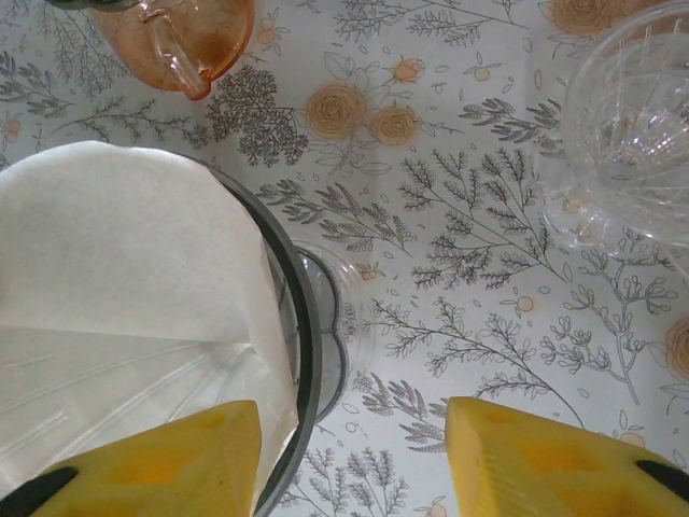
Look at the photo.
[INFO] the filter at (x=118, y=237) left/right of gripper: left
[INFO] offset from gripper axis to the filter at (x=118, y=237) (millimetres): left: 66, up: 27
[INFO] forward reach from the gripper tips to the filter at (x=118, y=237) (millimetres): 41
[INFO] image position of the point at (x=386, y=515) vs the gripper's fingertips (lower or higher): lower
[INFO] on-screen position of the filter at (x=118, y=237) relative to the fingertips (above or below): above
